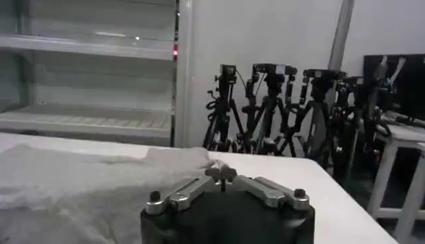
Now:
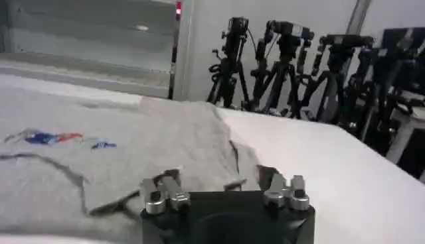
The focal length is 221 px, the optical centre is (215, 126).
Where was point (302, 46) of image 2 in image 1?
[287, 81]
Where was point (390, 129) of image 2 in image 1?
[374, 150]
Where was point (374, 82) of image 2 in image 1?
[356, 107]
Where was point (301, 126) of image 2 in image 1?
[279, 164]
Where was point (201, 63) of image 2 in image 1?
[199, 100]
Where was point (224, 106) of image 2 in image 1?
[220, 140]
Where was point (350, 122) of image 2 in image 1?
[337, 147]
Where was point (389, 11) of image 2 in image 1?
[365, 40]
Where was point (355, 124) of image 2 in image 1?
[341, 149]
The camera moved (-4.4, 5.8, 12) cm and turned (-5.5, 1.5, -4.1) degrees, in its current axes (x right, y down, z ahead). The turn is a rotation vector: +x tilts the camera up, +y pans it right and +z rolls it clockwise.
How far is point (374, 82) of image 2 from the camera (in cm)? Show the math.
Same point in image 1: (356, 107)
Lens distortion: small
Corrected for the turn = (356, 107) rotated by (5.5, -1.5, 4.1) degrees = (351, 96)
Shift in x = 351 − 374 = -23 px
Pixels from centre = 351 − 215 = 136 px
Depth = (focal length × move right − pixels from centre × move ahead) ÷ shift = (221 × (-4.4) − 136 × 12) ÷ (-23) = (-972.4 − 1632) ÷ (-23) = -2604.4 ÷ (-23) = 113.2 cm
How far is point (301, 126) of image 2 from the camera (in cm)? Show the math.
Same point in image 1: (279, 164)
Lens distortion: small
Corrected for the turn = (279, 164) rotated by (5.5, -1.5, 4.1) degrees = (270, 146)
Shift in x = 270 − 301 = -31 px
Pixels from centre = 270 − 215 = 55 px
Depth = (focal length × move right − pixels from centre × move ahead) ÷ shift = (221 × (-4.4) − 55 × 12) ÷ (-31) = (-972.4 − 660) ÷ (-31) = -1632.4 ÷ (-31) = 52.7 cm
